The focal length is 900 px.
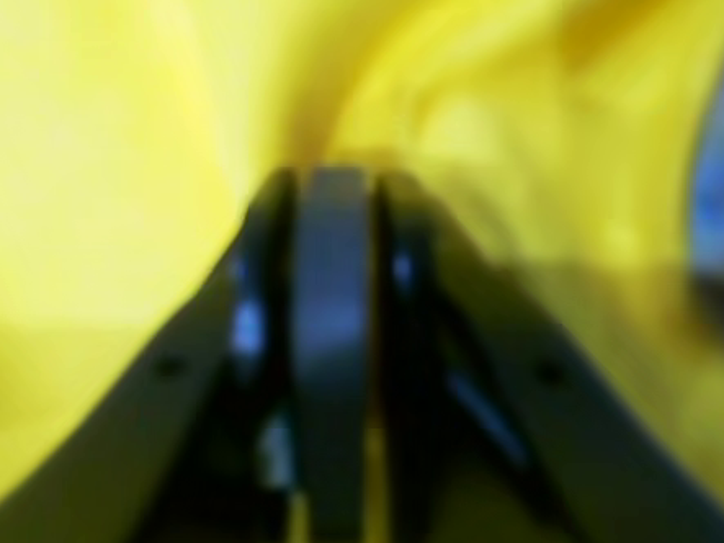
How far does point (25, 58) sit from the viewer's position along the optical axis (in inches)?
5.03

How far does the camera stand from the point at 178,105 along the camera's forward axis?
128 mm

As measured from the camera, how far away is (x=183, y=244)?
130 millimetres

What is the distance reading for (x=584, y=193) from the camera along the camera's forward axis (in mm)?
129

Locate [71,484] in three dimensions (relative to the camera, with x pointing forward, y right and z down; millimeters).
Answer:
(69, -22, 16)

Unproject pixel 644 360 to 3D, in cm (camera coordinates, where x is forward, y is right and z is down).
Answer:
(13.1, 4.1, 1.3)

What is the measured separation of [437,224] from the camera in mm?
106

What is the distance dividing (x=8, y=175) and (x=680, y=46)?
0.322 feet

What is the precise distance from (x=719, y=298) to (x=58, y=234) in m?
0.097

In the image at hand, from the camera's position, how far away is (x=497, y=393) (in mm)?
82

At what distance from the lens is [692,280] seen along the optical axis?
0.429 feet

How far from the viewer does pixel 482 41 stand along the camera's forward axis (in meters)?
0.128

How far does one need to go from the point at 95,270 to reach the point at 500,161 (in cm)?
6.1

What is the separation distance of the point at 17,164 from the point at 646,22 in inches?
3.63

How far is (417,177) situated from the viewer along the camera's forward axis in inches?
5.03

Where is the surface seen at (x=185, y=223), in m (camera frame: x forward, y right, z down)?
(0.129, -0.025, -0.007)
